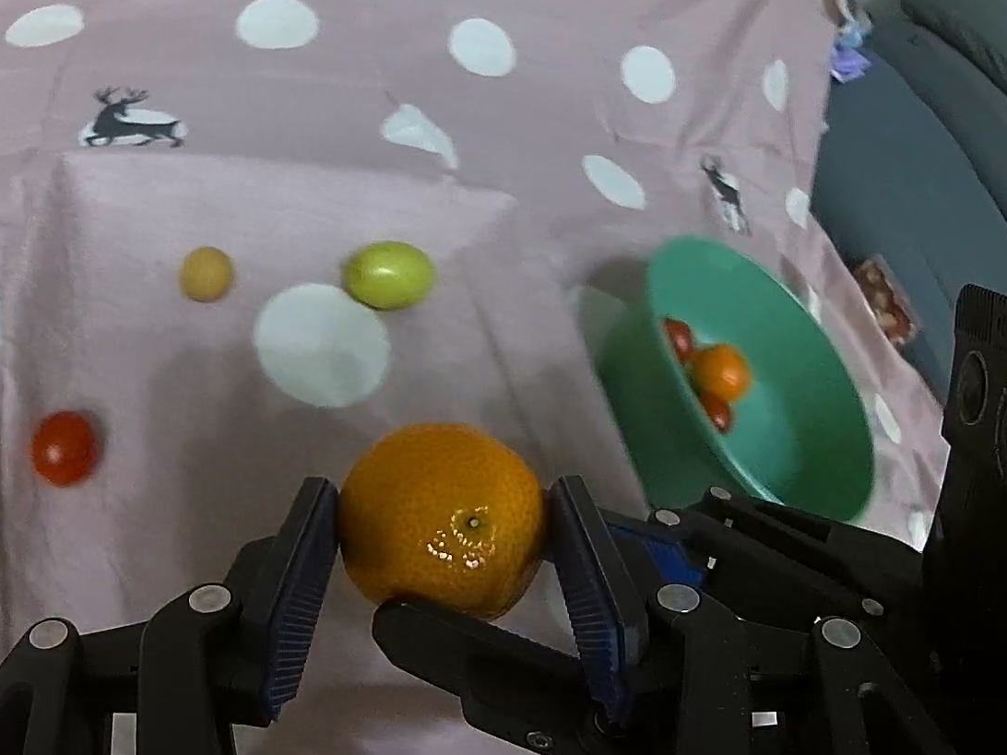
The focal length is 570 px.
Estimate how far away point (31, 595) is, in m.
0.15
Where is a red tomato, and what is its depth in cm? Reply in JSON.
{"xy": [65, 447], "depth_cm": 17.6}
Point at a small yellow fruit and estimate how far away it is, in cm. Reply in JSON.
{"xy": [208, 273], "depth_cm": 25.1}
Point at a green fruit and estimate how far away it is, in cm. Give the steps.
Pixel: (387, 273)
Opposite edges: (343, 276), (435, 276)
Apparent span = 435 - 343 = 92 px
Physical span ≈ 4.8 cm
Distance from the camera = focal length · physical span / apparent span = 570 · 4.8 / 92 = 29.7 cm
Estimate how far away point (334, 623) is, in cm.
20.3
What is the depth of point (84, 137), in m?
0.28
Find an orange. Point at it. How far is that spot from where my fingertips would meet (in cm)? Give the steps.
Where the fingertips would meet: at (445, 490), depth ≈ 13.1 cm
Orange: at (439, 505), depth ≈ 10.3 cm
Forward = object depth - fingertip depth = 10.3 - 13.1 = -2.8 cm
Right of the fingertips ≈ -0.1 cm
Down from the fingertips ≈ -0.4 cm
Distance = √(forward² + right² + down²) = √((-2.8)² + (-0.1)² + (-0.4)²) = 2.8 cm
